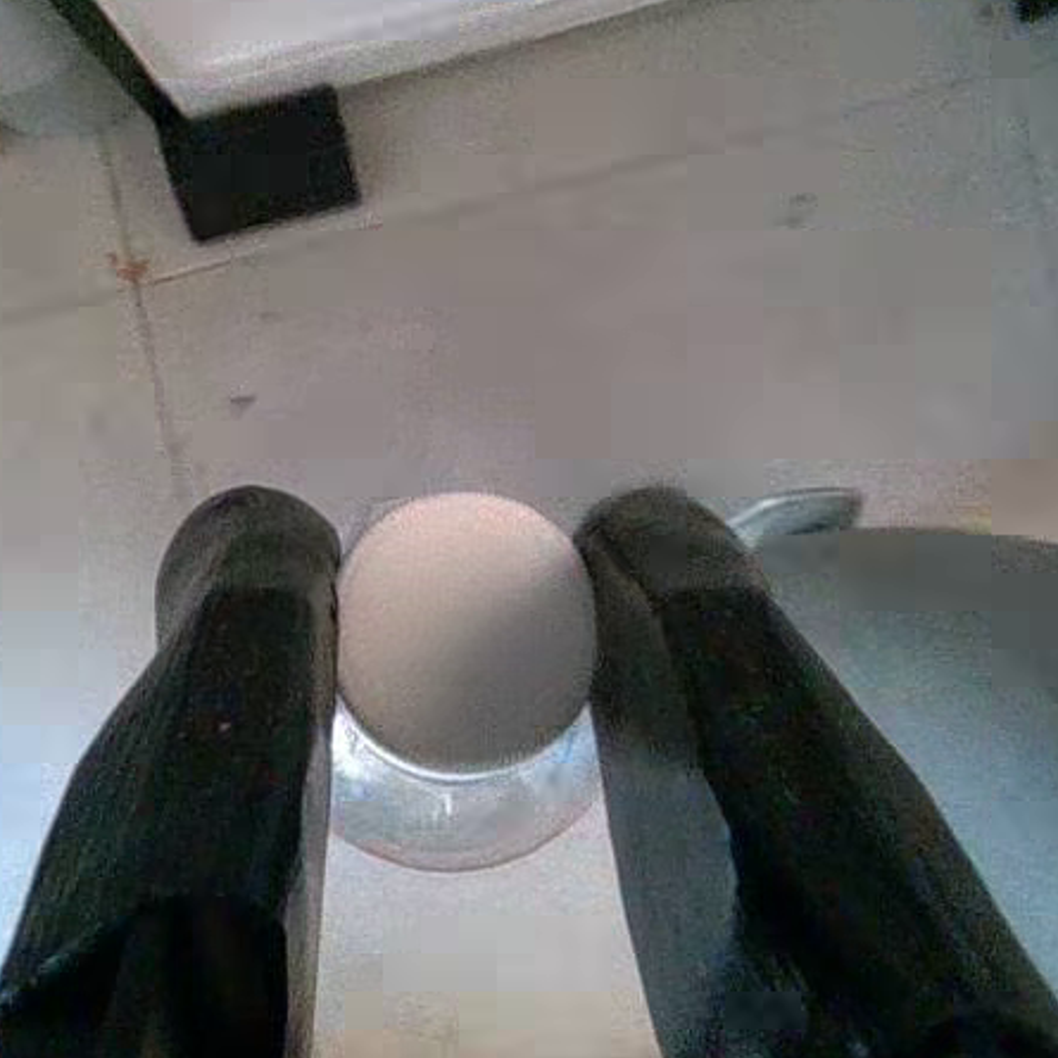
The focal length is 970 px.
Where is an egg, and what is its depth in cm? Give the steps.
Position in the image: (464, 628)
Edges: (467, 493), (467, 771)
Apparent size = 771 - 493 = 278 px
Physical size ~ 2.7 cm
Distance = focal length * physical size / apparent size = 970 * 2.7 / 278 = 9.4 cm
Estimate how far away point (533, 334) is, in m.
0.602
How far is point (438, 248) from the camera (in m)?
0.599
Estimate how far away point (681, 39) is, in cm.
58.3
